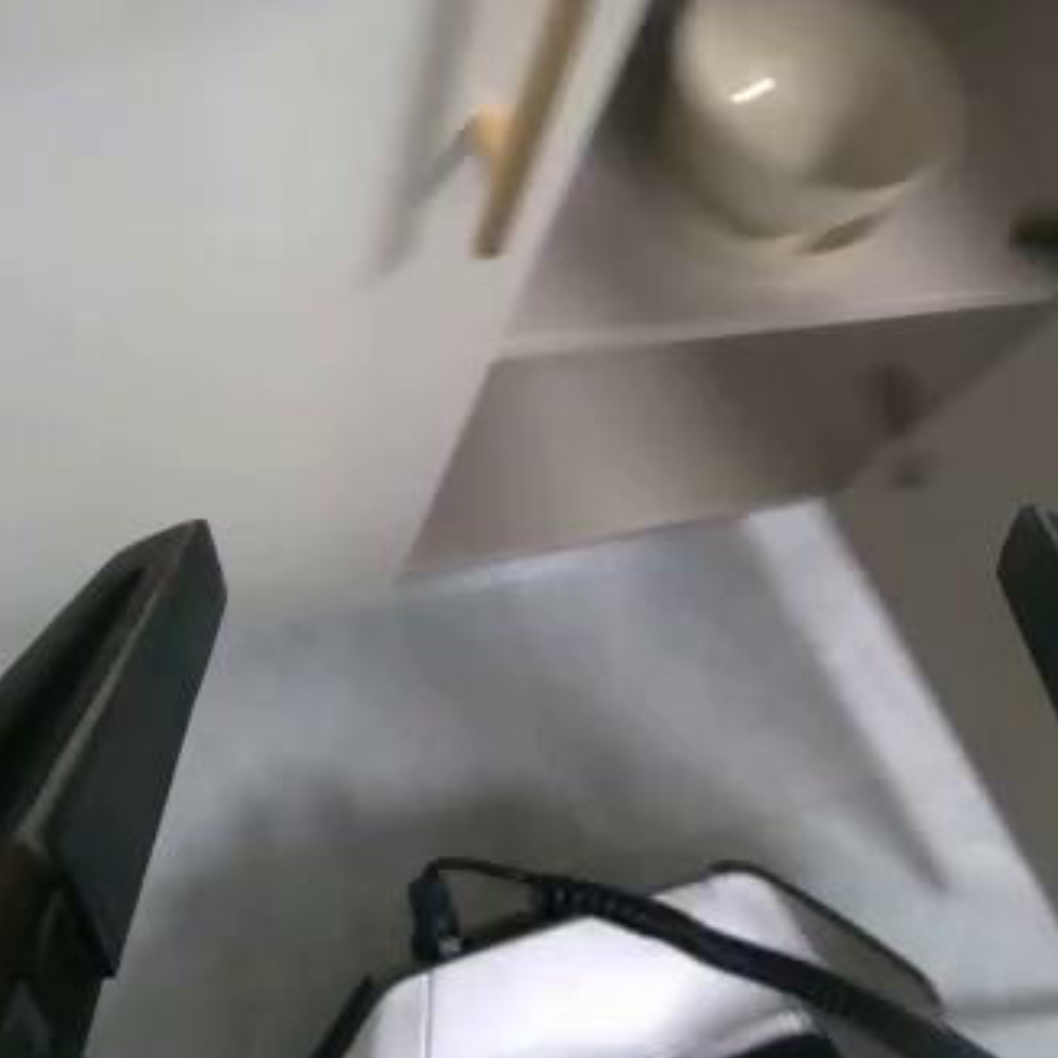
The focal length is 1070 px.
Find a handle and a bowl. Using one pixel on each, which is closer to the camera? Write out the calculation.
Handle: pixel (501, 131), depth: about 32.6 cm
Bowl: pixel (812, 124), depth: about 60.1 cm
Compare the depths: 32.6 < 60.1
Closer: handle
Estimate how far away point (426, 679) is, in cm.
86.9
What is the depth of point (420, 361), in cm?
46.5
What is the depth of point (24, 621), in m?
0.607
